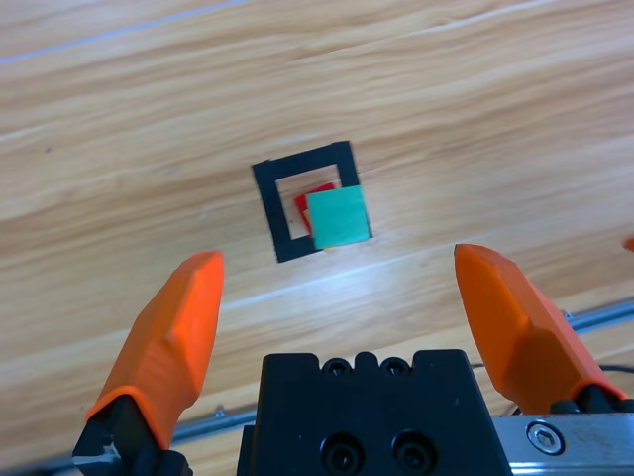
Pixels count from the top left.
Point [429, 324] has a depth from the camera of 16.5 inches.
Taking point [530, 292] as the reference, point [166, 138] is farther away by 11.0 inches.
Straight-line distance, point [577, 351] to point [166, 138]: 15.1 inches.
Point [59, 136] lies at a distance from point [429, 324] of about 16.6 inches.
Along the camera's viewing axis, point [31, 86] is 14.7 inches out.
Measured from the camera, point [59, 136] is 14.9 inches away.
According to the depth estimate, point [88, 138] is 15.0 inches from the camera.
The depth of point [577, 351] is 3.4 inches.
